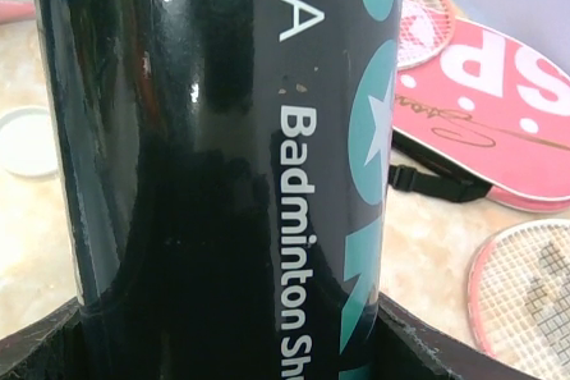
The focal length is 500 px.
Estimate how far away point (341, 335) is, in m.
0.095
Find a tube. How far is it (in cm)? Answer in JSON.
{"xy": [220, 47], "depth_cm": 7.0}
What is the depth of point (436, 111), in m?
0.511
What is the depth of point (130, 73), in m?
0.073
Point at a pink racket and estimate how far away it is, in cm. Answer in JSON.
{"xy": [561, 294], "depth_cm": 45.8}
